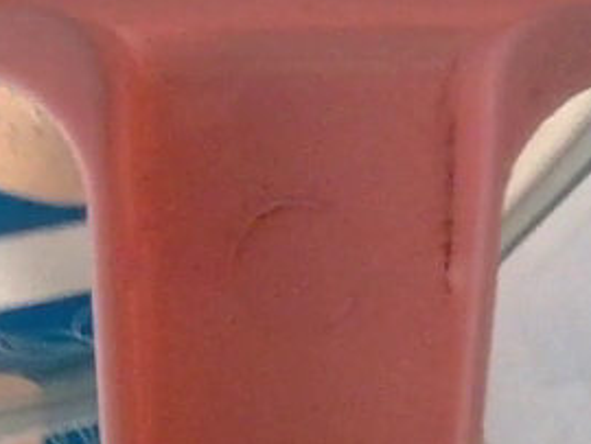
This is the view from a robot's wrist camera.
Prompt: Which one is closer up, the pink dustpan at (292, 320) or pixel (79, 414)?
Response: the pink dustpan at (292, 320)

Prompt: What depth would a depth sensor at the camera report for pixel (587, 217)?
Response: ~67.7 cm

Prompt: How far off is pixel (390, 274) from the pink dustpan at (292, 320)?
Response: ~0.8 cm

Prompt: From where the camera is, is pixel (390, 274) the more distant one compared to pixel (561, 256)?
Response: no

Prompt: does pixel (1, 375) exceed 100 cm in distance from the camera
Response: no

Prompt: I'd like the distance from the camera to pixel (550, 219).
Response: ~73.0 cm

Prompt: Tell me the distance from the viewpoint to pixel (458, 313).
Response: ~6.0 cm

